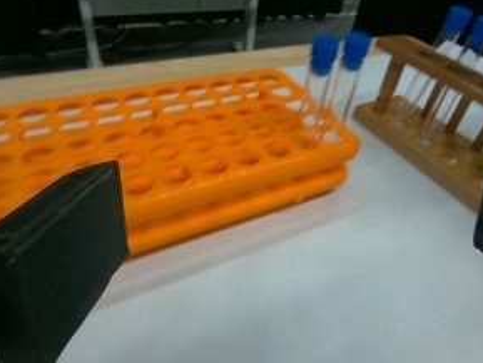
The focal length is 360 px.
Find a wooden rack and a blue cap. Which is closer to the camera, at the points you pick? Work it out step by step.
Wooden rack: pixel (453, 161), depth: about 31.4 cm
Blue cap: pixel (326, 42), depth: about 20.4 cm
Comparison: 20.4 < 31.4
Closer: blue cap
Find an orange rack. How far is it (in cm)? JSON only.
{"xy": [219, 161], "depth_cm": 22.5}
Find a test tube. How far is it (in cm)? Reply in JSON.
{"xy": [458, 15], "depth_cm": 27.3}
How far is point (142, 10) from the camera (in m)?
1.586
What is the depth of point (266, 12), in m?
2.371
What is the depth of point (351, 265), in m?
0.234
